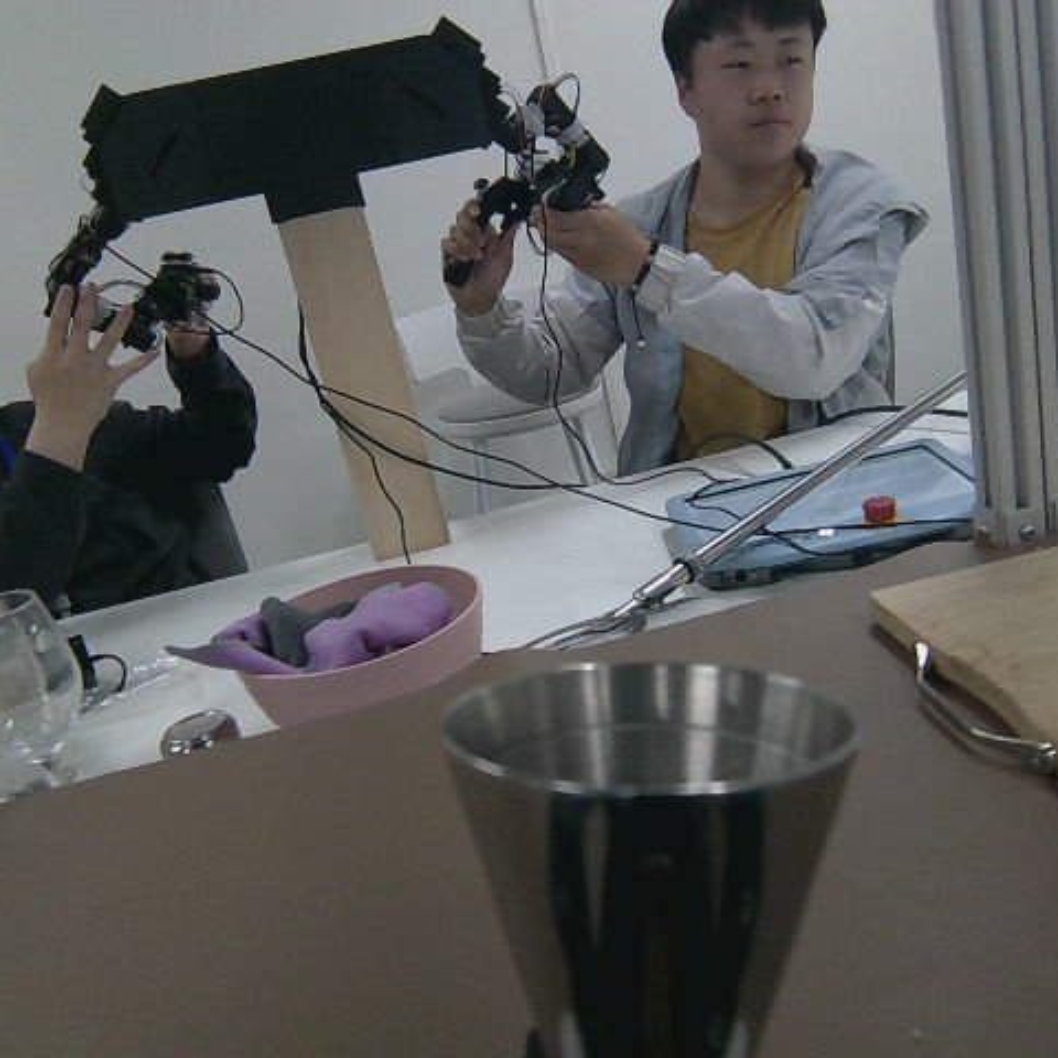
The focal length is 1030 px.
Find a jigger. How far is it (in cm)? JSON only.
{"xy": [646, 803], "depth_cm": 11.2}
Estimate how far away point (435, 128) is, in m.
1.088
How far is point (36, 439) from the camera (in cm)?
109.7
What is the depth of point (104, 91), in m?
1.035
